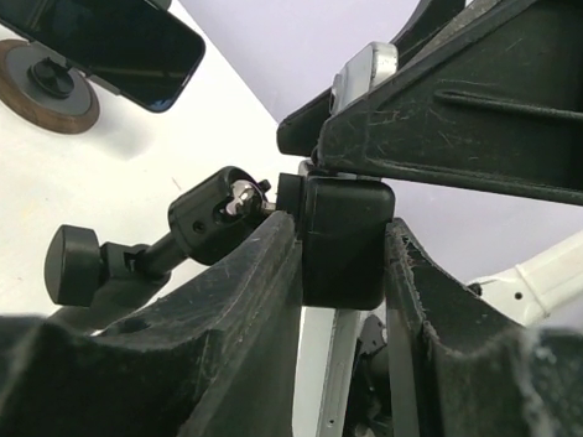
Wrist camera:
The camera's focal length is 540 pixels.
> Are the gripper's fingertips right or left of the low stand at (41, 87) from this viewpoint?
Right
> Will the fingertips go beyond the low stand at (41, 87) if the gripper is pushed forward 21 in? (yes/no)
Yes
